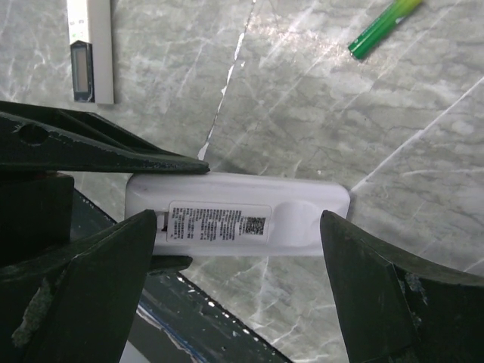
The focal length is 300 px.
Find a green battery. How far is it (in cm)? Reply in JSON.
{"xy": [380, 28], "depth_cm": 16.6}
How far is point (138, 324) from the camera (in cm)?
31.5
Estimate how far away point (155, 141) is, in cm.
27.1
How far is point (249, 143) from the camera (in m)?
0.225
